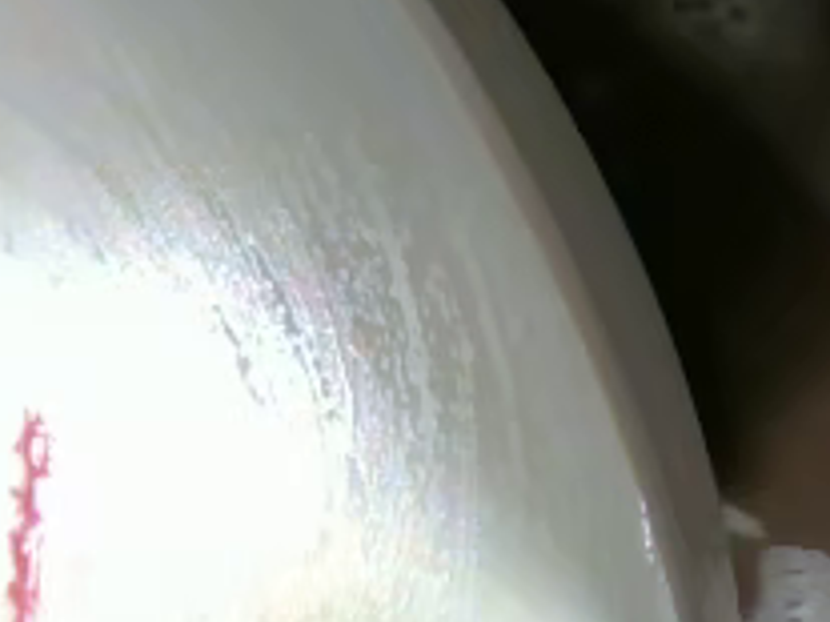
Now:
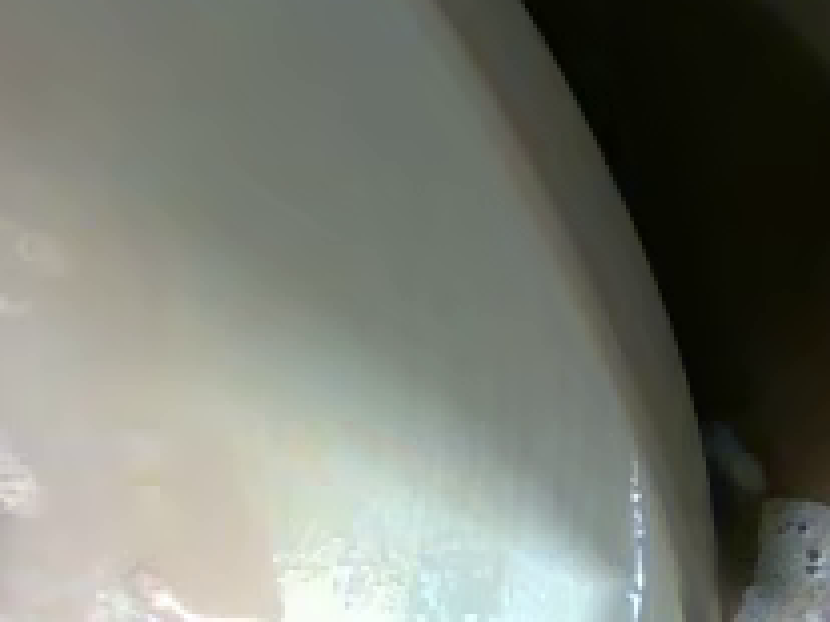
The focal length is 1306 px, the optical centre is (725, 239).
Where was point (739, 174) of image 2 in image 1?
[741, 269]
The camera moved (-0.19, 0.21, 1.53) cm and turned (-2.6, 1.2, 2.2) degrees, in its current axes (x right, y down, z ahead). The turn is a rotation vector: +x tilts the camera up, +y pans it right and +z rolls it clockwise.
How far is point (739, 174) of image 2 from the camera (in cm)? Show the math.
Same point in image 1: (741, 269)
Lens distortion: small
Without the rotation = (741, 269) rotated by (2.6, -1.2, -2.2) degrees = (714, 210)
Parallax in y = 210 − 174 = 36 px
Pixels from centre = 210 − 239 = -29 px
Depth = (focal length × move down − pixels from centre × move ahead) ÷ parallax = (1306 × 0.21 − (-29) × 1.53) ÷ 36 = (274.26 − (-44.37)) ÷ 36 = 318.63 ÷ 36 = 8.9 cm
